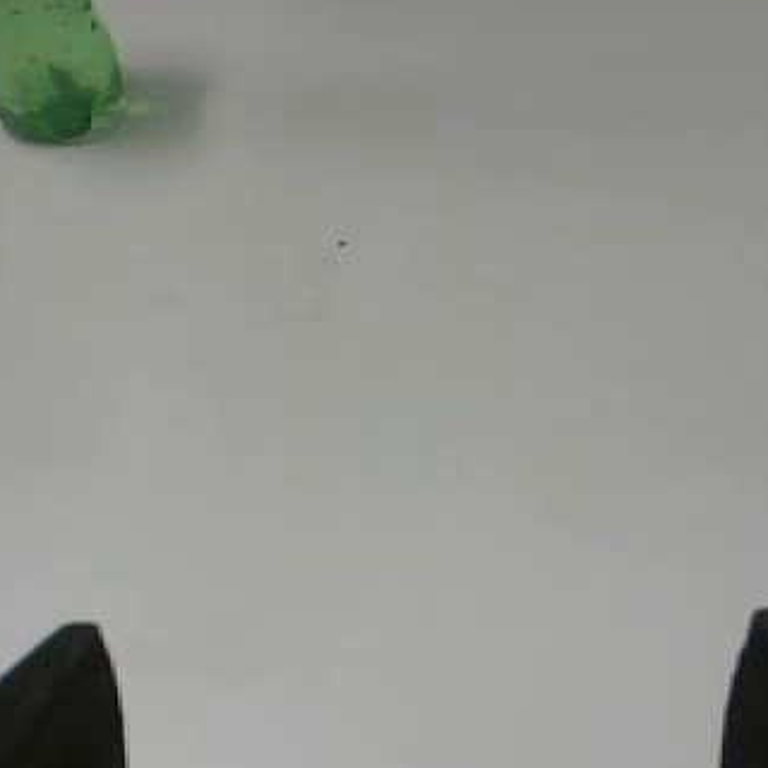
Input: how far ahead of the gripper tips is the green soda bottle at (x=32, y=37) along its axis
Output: Around 0.407 meters.
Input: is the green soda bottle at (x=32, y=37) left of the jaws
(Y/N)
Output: Y.
